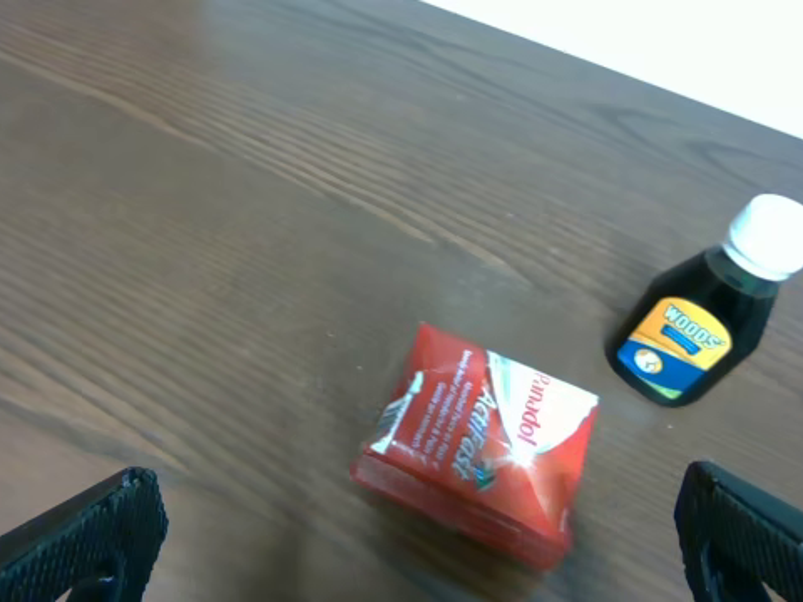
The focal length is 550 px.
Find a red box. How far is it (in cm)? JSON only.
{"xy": [472, 457], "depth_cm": 20.4}
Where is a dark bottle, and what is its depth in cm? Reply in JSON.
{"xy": [691, 331], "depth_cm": 24.0}
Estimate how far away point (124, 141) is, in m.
0.34
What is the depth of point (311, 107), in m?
0.40
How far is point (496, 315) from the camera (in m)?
0.30
